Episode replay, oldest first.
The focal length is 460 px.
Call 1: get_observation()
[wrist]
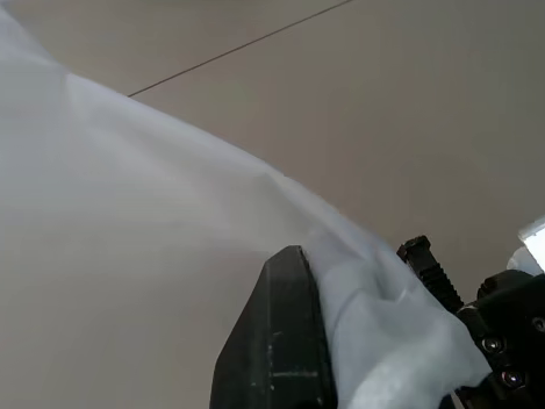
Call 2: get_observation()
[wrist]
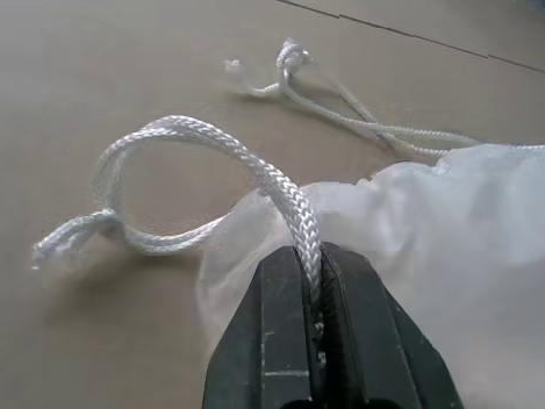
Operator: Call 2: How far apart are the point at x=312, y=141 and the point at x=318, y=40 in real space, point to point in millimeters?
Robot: 67 mm
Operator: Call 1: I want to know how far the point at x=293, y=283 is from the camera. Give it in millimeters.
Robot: 72 mm
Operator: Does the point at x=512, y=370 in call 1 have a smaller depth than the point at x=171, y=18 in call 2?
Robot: yes
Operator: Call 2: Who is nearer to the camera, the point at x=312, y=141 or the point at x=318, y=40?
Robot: the point at x=312, y=141
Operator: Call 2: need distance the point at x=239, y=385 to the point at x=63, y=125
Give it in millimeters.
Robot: 100 mm
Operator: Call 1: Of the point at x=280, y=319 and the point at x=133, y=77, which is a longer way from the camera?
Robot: the point at x=133, y=77
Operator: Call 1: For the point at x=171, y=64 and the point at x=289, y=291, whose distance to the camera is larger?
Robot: the point at x=171, y=64
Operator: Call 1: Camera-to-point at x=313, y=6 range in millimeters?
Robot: 376 mm
